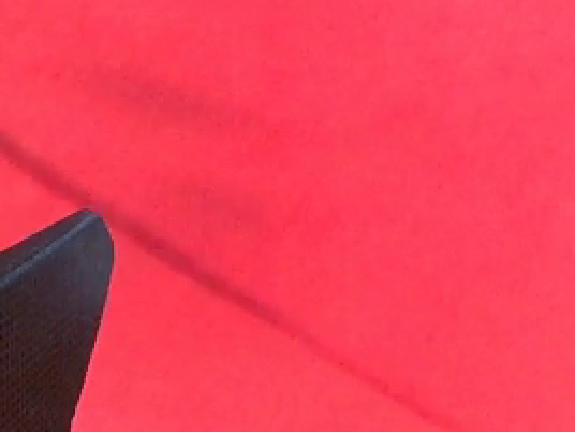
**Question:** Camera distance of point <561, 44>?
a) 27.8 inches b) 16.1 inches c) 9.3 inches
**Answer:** c) 9.3 inches

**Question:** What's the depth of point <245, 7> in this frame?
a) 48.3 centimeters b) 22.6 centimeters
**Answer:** b) 22.6 centimeters

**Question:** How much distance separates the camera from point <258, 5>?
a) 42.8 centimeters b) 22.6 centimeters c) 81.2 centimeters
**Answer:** b) 22.6 centimeters

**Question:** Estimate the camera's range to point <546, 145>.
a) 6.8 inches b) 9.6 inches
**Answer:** b) 9.6 inches

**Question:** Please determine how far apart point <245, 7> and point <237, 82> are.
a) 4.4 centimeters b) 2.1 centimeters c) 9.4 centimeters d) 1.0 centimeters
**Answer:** b) 2.1 centimeters

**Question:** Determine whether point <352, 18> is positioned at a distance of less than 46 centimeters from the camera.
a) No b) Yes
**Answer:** b) Yes

